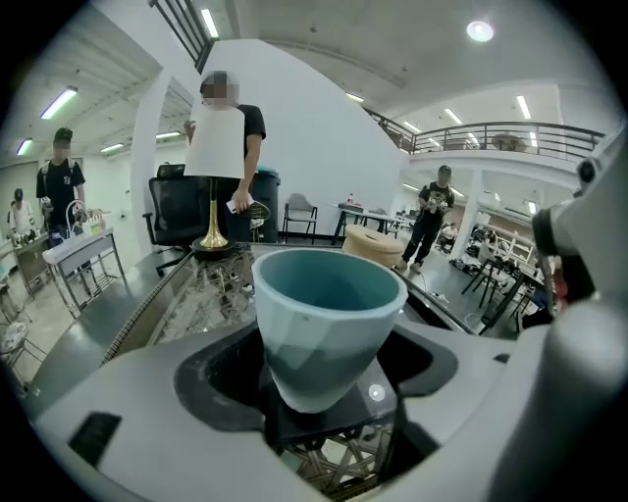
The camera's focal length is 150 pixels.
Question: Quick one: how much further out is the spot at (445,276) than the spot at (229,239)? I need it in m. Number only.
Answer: 1.70

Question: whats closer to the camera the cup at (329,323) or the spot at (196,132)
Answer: cup at (329,323)

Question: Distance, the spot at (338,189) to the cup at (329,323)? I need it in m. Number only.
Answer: 2.76

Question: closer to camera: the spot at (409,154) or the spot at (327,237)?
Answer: spot at (327,237)

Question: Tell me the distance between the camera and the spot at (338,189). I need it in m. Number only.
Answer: 2.54

